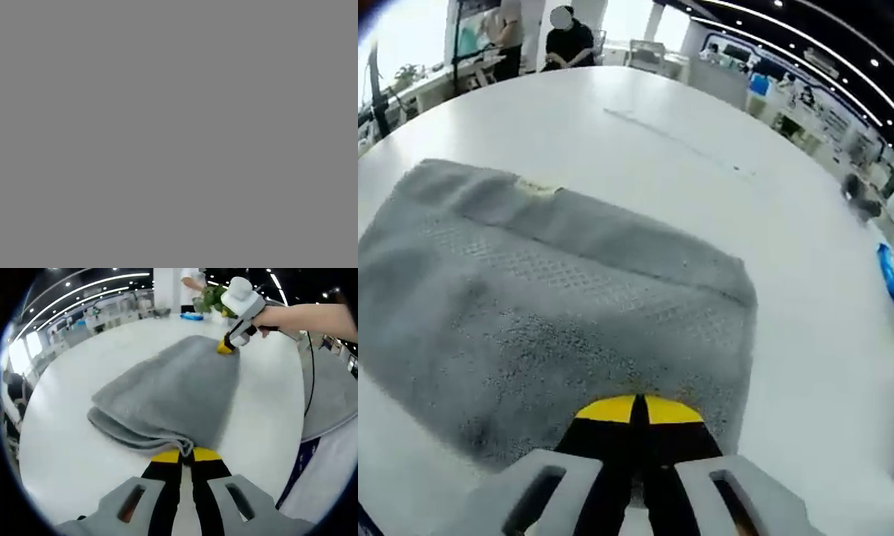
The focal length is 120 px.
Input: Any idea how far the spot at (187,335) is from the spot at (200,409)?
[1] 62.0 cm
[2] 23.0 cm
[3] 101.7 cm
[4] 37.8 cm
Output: [4]
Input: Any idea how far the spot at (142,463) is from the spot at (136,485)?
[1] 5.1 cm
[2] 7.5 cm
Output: [2]
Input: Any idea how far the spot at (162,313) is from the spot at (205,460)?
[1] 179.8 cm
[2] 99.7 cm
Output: [2]
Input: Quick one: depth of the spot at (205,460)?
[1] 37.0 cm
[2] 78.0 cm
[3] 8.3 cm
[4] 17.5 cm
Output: [3]
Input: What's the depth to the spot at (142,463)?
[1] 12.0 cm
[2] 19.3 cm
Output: [1]
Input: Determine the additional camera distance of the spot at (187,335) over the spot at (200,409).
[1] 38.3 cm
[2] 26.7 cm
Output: [2]
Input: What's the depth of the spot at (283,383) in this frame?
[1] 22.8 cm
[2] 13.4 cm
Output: [1]
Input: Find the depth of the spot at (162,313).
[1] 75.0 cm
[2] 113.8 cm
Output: [1]
